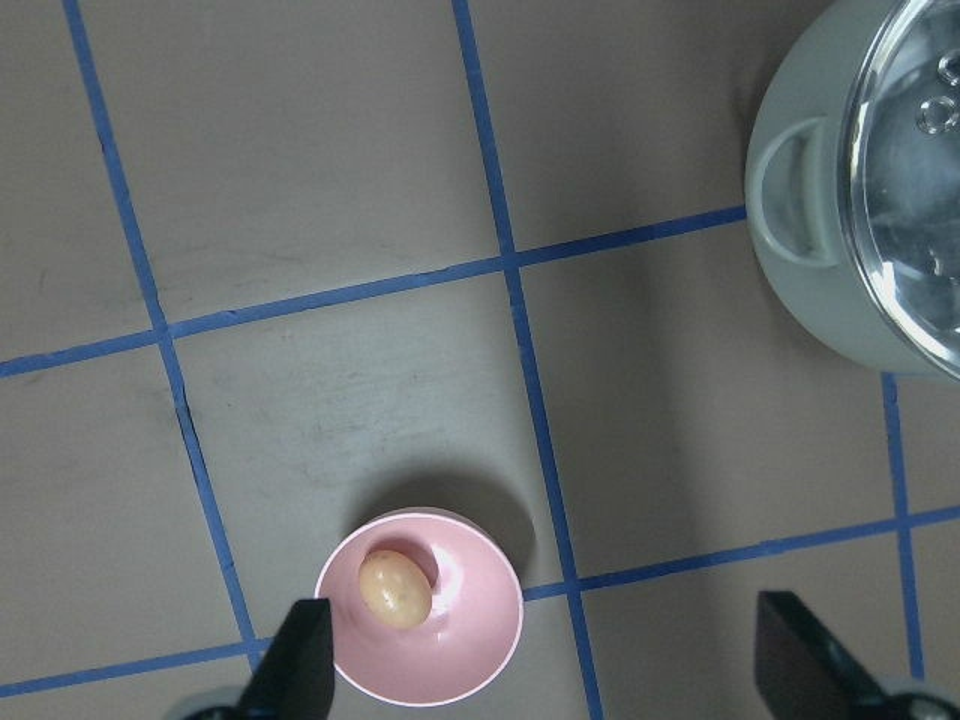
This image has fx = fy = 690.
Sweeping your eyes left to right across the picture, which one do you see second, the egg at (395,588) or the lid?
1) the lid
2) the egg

1

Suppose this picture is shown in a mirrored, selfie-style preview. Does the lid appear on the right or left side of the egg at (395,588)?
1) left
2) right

1

